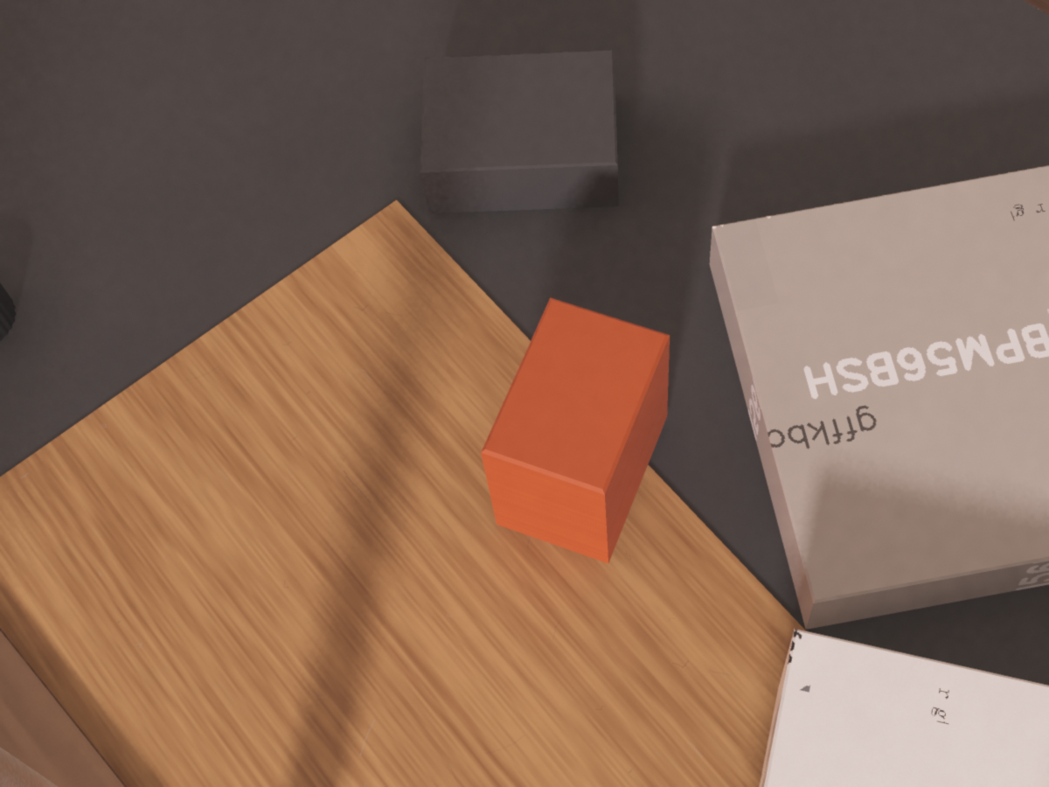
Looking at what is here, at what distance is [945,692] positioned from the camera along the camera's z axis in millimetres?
427

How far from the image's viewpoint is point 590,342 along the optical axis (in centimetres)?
48.3

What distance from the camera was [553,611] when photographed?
50.7 cm

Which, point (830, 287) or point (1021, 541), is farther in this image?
point (830, 287)

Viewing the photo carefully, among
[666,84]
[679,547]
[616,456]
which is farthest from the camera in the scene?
[666,84]

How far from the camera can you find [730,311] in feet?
1.755

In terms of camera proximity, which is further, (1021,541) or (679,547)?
(679,547)

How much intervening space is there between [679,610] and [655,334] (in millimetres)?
91

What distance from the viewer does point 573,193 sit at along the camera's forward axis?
569 millimetres

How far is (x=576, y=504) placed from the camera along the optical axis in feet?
1.566

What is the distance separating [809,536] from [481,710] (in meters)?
0.117

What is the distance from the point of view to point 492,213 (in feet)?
1.902

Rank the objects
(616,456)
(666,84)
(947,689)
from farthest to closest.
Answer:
1. (666,84)
2. (616,456)
3. (947,689)

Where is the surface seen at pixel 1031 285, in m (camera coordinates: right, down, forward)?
(0.169, -0.036, 0.521)

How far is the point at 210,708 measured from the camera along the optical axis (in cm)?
50.0

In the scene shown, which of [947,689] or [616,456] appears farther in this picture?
[616,456]

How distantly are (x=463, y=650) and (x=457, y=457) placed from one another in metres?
0.068

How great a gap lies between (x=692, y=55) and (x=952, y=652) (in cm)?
25.0

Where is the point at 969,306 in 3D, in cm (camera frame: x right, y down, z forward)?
(14.7, -2.9, 51.9)

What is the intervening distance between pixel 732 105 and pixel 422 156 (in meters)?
0.123

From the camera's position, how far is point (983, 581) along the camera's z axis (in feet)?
1.597

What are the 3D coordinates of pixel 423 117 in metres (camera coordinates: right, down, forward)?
(-0.037, -0.100, 0.567)

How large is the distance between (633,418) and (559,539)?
6.0cm
